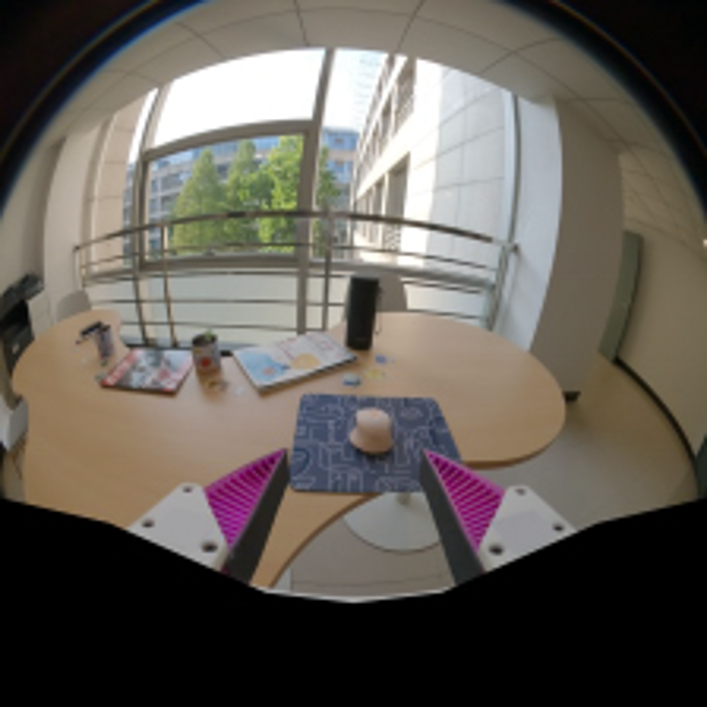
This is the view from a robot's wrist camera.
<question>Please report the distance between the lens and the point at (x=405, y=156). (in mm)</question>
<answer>1910</answer>
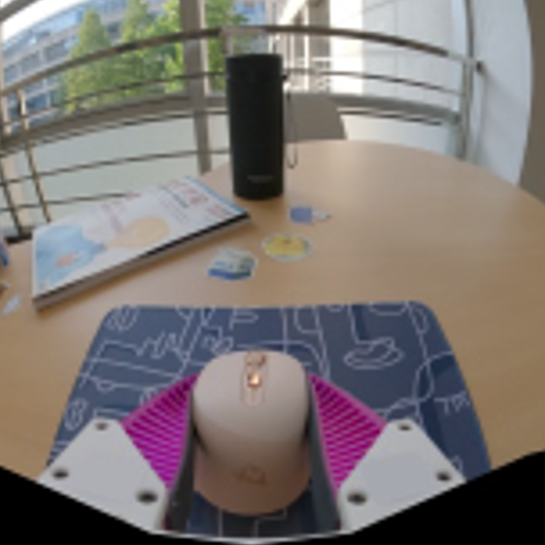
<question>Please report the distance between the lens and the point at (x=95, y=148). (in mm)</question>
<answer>1497</answer>
